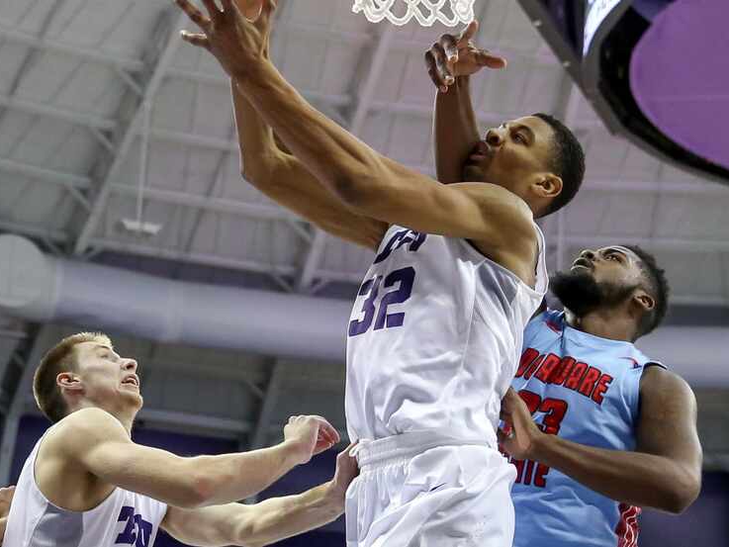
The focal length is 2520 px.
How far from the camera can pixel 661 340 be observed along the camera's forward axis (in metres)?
41.0

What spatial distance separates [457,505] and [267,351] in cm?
3261

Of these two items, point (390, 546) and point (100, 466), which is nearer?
point (390, 546)

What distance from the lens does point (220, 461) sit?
10.2m

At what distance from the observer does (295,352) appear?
40434 mm

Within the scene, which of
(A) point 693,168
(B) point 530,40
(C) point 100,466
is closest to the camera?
(C) point 100,466

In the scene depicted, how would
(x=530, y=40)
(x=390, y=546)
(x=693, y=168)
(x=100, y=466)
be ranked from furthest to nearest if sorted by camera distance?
(x=530, y=40)
(x=693, y=168)
(x=100, y=466)
(x=390, y=546)

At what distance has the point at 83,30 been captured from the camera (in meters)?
35.7

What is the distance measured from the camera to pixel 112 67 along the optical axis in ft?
121

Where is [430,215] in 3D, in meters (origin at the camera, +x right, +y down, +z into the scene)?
(0.21, -0.19, 8.12)

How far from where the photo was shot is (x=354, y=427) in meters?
8.59

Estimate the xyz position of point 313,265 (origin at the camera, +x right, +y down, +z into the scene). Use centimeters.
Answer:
(-87, -13, 4250)

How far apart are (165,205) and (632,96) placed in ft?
85.9

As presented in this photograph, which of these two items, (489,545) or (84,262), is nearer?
(489,545)

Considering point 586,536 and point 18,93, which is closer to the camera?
point 586,536

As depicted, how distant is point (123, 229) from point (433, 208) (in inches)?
1342

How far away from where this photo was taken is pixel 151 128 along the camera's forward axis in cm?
3896

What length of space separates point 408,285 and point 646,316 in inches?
150

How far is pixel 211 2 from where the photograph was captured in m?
7.85

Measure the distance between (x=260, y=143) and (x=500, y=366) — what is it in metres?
1.47

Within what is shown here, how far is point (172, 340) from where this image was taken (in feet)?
130

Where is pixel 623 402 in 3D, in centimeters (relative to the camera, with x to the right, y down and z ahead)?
(113, 56, 1101)

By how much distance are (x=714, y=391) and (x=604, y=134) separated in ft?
32.3
